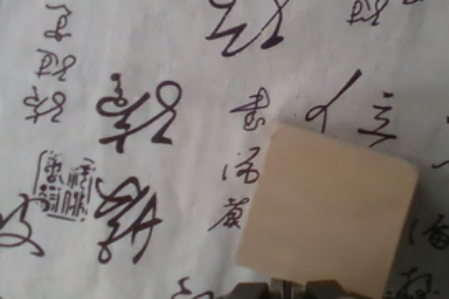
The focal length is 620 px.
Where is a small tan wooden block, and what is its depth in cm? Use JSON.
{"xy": [331, 198], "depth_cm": 24.7}
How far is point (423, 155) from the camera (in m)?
0.305
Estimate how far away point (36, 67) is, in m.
0.307
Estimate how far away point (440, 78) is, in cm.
30.4
